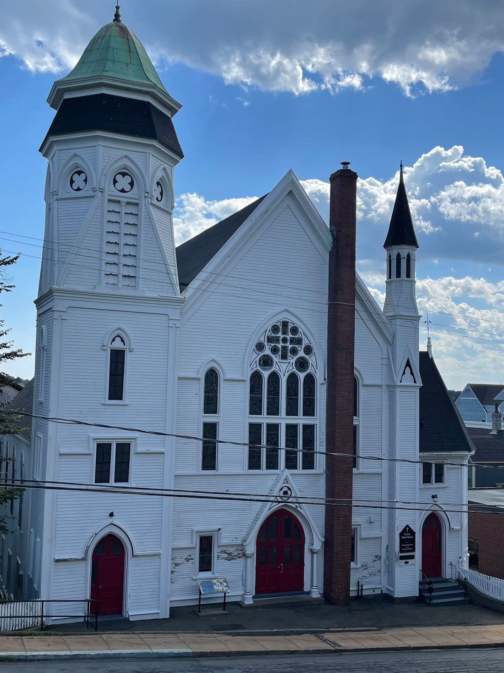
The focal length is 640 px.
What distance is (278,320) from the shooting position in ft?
77.2

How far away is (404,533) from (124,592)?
1074cm

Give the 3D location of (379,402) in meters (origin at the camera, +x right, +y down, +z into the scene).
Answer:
(5.01, 2.57, 24.97)

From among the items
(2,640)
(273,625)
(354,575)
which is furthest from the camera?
(354,575)

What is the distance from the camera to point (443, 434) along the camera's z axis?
26438mm

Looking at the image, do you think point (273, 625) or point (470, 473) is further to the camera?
point (470, 473)

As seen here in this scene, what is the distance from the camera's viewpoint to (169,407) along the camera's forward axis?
68.0 ft

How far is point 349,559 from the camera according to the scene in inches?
899

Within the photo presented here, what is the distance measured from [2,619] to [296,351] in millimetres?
12832

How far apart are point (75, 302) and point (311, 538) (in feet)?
38.6

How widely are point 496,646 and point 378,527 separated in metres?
5.99

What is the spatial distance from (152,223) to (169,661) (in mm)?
13040

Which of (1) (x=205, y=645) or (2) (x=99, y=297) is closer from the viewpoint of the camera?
(1) (x=205, y=645)

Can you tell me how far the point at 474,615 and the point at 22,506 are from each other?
1717 cm

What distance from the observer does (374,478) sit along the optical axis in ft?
80.5

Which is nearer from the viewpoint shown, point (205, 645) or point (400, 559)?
point (205, 645)

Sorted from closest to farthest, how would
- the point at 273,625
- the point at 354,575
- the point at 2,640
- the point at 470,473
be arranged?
the point at 2,640 → the point at 273,625 → the point at 354,575 → the point at 470,473

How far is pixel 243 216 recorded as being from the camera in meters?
25.4

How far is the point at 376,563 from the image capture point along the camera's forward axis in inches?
953

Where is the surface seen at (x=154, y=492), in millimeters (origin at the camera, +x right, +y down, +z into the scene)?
(-3121, 4955, 20281)

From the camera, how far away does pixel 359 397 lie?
80.7 ft

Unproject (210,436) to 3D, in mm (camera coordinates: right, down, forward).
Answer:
(-1427, 3460, 22125)

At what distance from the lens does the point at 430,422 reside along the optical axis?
2667 cm
